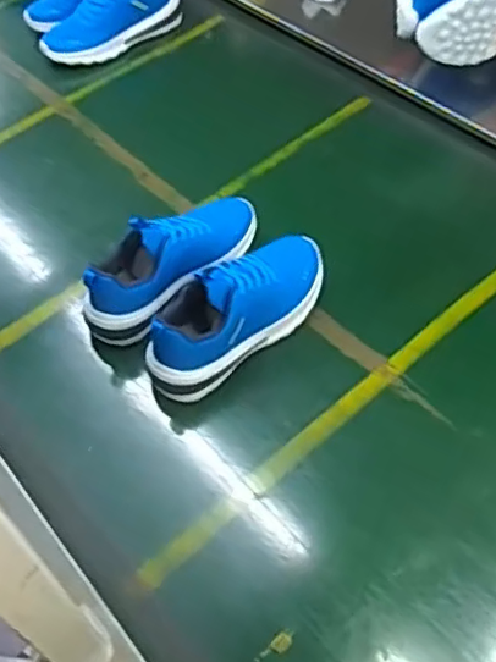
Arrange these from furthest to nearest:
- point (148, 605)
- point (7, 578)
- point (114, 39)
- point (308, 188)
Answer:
point (114, 39) > point (308, 188) > point (148, 605) > point (7, 578)

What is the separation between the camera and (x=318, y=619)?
2.260ft

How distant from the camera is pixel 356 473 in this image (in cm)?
80.9

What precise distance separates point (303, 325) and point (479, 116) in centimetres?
56.7

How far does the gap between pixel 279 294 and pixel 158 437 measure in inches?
8.37

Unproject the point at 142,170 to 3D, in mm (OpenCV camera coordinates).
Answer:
(-158, -240, 1052)

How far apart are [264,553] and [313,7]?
97.7 cm

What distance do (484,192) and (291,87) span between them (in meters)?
0.492

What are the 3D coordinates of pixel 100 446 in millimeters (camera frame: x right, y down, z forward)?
(-163, 128, 788)

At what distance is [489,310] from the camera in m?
1.274

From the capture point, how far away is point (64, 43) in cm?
118.9

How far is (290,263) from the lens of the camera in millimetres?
859

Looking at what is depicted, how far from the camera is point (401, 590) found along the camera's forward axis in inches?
27.31

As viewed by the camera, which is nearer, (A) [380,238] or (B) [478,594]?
(B) [478,594]

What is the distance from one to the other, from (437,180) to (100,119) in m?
0.690

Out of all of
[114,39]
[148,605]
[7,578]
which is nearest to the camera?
[7,578]

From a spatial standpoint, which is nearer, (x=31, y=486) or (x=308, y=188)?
(x=31, y=486)

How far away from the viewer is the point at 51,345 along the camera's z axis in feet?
2.830

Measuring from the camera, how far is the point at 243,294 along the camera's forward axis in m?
0.782

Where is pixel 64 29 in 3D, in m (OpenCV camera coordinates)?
(-0.316, -0.519, 1.192)

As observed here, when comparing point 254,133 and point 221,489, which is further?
point 254,133

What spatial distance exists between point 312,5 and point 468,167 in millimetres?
455

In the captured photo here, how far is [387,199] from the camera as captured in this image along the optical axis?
3.504ft
